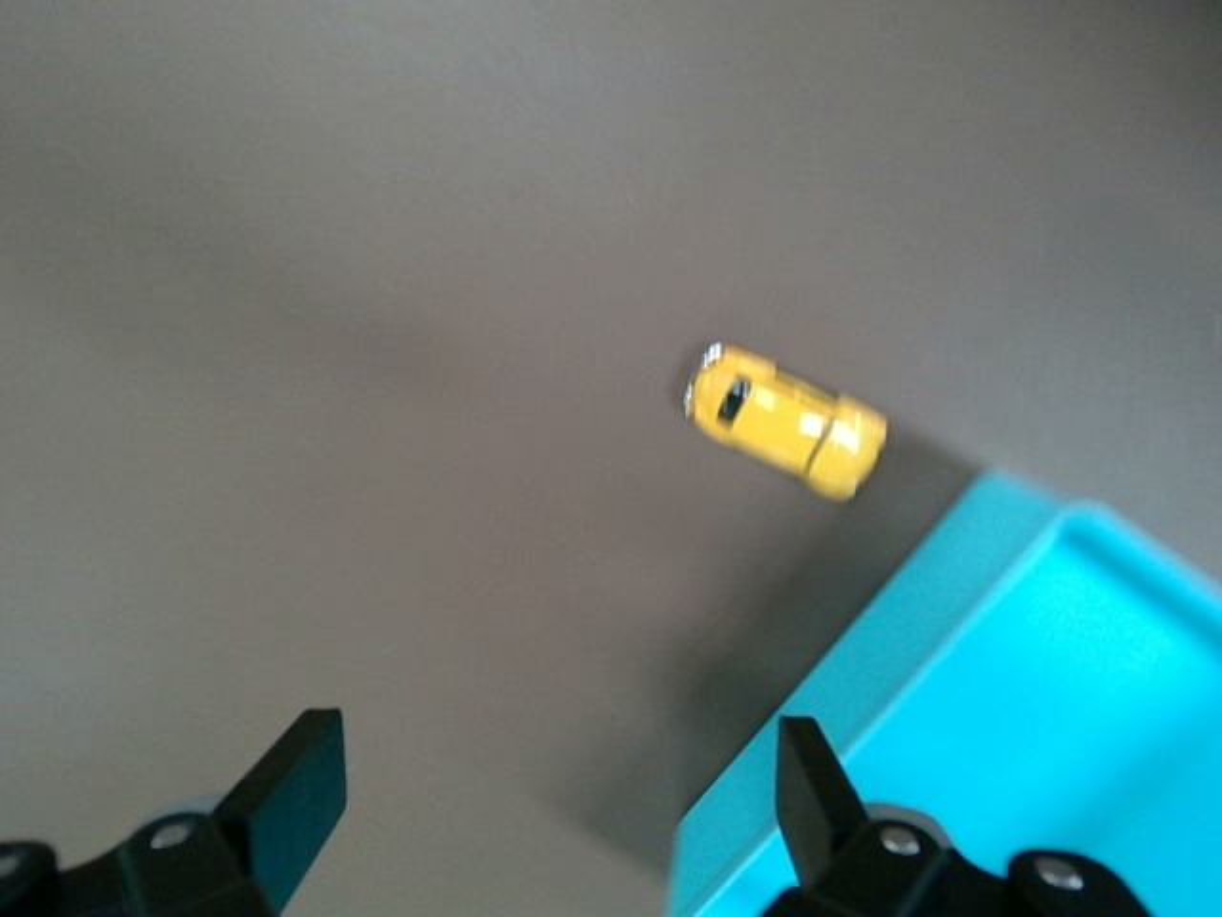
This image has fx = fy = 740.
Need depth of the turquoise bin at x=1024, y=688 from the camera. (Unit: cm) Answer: about 43.3 cm
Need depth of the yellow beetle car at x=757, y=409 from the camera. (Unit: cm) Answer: about 37.9 cm
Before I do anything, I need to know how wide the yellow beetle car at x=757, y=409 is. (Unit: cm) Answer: about 4.6 cm
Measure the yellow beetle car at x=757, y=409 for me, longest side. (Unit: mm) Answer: about 106 mm
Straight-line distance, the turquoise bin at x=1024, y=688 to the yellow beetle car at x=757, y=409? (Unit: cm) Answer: about 23.9 cm
